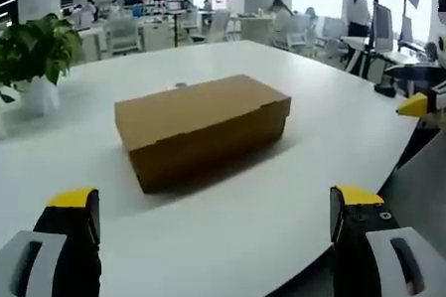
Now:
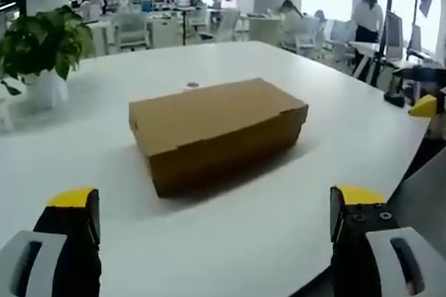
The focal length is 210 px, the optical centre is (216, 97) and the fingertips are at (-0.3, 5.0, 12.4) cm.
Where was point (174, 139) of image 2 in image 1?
[155, 134]
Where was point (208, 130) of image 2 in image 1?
[188, 125]
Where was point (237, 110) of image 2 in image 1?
[219, 105]
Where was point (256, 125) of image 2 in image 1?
[236, 119]
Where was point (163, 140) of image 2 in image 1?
[145, 136]
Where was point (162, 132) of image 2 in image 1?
[144, 128]
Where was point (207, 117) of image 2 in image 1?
[188, 113]
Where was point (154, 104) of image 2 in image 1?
[139, 103]
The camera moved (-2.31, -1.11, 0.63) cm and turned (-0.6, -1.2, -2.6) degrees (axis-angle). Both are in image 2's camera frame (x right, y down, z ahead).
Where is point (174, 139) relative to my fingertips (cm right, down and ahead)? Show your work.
Match in image 1: (155, 134)
Lens distortion: small
With the camera's turn undone = (155, 134) rotated by (0.6, 1.2, 2.6) degrees = (158, 129)
Disparity in x = 158 − 174 = -16 px
Pixels from centre = 158 − 216 = -58 px
Depth = (focal length × move right − pixels from centre × move ahead) / disparity = (210 × (-2.31) − (-58) × 0.63) / (-16) = (-485.1 − (-36.54)) / (-16) = -448.56 / (-16) = 28.0 cm
Right of the camera ≈ -5.8 cm
Down from the camera ≈ 5.8 cm
From the fingertips = (right, down, depth) − fingertips = (-5.8, 5.8, 28.0) − (-0.3, 5.0, 12.4) = (-5.5, 0.8, 15.6) cm
Between the fingers? no
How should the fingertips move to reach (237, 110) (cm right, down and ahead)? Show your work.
Match in image 1: (219, 105)
Lens distortion: small
With the camera's turn undone = (219, 105) rotated by (0.6, 1.2, 2.6) degrees = (223, 103)
Disparity in x = 223 − 237 = -14 px
Pixels from centre = 223 − 216 = 7 px
Depth = (focal length × move right − pixels from centre × move ahead) / disparity = (210 × (-2.31) − 7 × 0.63) / (-14) = (-485.1 − 4.41) / (-14) = -489.51 / (-14) = 35.0 cm
Right of the camera = (x − centre x) × depth / focal length = (237 − 216) × 35.0 / 210 = 3.5 cm
Down from the camera = (y − centre y) × depth / focal length = (110 − 97) × 35.0 / 210 = 2.2 cm
From the fingertips = (right, down, depth) − fingertips = (3.5, 2.2, 35.0) − (-0.3, 5.0, 12.4) = (3.8, -2.8, 22.6) cm
Between the fingers? no
